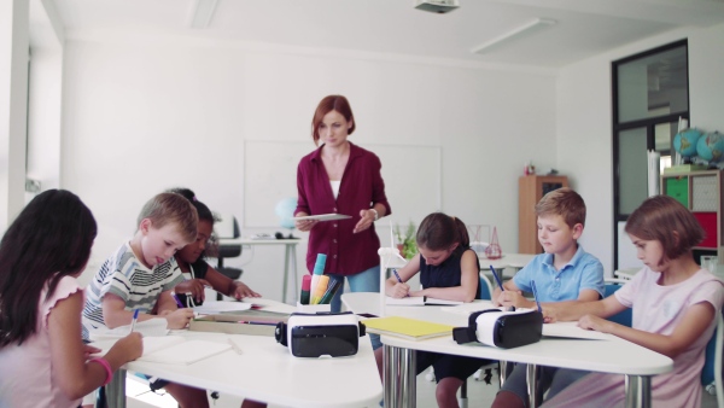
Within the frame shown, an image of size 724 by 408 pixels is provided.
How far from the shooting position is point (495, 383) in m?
3.44

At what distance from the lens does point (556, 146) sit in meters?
7.75

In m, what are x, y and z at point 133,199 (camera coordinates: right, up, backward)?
(-2.32, 0.04, -6.05)

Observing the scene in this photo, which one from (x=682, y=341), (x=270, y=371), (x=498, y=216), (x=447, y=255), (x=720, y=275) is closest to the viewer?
(x=270, y=371)

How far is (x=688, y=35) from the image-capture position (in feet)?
19.8

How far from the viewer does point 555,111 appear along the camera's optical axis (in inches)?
307

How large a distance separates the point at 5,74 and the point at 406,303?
266 cm

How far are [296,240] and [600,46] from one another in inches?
163

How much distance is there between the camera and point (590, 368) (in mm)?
1236

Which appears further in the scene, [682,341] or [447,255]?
[447,255]

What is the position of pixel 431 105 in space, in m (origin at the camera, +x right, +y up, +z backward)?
(0.83, 1.18, -7.16)

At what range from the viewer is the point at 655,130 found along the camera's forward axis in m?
6.54

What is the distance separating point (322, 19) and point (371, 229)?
3.70m

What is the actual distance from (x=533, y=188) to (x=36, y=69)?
550 cm

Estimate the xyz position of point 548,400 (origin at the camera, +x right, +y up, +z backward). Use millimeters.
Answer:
(509, -535, -1624)

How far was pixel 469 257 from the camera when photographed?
7.80 feet

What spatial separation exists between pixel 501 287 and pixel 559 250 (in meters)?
0.24

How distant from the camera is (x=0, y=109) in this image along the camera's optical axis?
10.7 ft

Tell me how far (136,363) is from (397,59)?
20.2 feet

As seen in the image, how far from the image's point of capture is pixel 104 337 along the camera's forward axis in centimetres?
149

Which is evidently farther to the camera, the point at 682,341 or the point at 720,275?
the point at 720,275

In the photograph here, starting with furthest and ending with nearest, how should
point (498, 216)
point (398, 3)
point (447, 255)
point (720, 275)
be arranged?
point (498, 216)
point (398, 3)
point (720, 275)
point (447, 255)

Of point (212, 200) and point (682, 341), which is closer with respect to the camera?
point (682, 341)
